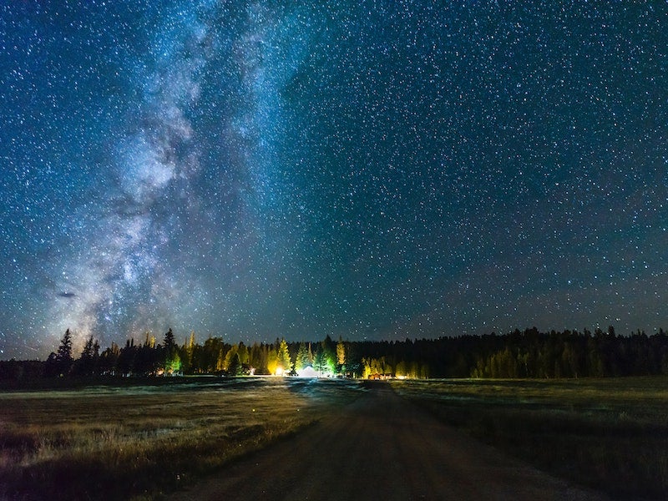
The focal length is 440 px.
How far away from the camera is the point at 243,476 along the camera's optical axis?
1191 centimetres

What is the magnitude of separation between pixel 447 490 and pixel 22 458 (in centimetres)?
1506

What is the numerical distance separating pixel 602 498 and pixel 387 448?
7.79 metres

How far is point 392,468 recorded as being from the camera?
12867 mm

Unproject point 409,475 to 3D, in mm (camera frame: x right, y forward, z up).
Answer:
(2068, 11945, -6157)

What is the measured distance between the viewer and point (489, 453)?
52.5ft

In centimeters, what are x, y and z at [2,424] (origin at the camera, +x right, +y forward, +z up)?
(-2166, 2848, -1136)

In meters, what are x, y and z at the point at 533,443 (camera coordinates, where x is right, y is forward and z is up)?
(8.57, 18.70, -8.28)

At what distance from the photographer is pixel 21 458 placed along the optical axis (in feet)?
52.4

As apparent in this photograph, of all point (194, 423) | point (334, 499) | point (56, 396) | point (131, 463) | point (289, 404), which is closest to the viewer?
point (334, 499)

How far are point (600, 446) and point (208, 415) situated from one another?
87.0 ft

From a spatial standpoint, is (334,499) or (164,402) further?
(164,402)

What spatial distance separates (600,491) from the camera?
35.4 ft

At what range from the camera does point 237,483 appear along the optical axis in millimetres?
11172

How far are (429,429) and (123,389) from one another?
236 feet

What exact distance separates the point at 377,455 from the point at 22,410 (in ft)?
132

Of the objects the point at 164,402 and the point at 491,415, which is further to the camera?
the point at 164,402

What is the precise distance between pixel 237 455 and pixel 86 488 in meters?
4.95

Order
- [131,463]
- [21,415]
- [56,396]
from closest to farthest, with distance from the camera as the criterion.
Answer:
[131,463] → [21,415] → [56,396]

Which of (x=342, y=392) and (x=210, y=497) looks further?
(x=342, y=392)

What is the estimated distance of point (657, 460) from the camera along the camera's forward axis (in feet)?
49.8

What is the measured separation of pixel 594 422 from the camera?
2897 centimetres

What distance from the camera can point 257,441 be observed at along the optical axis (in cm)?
1809
